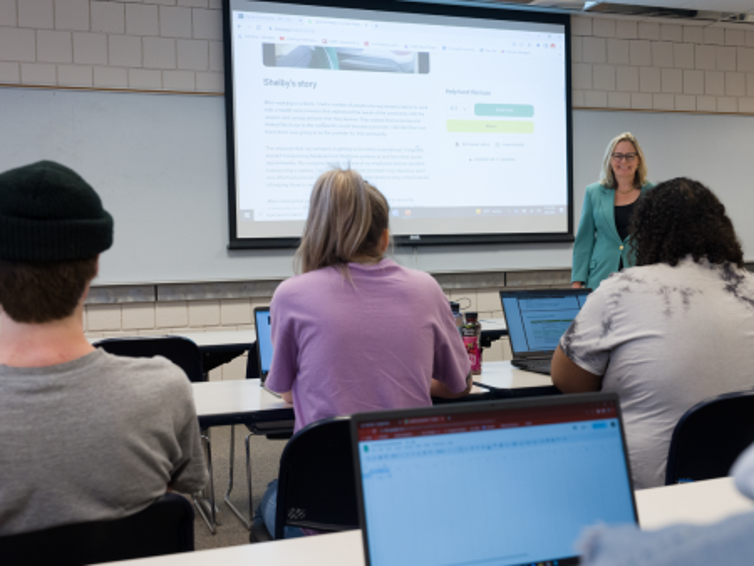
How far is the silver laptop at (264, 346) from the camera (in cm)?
238.1
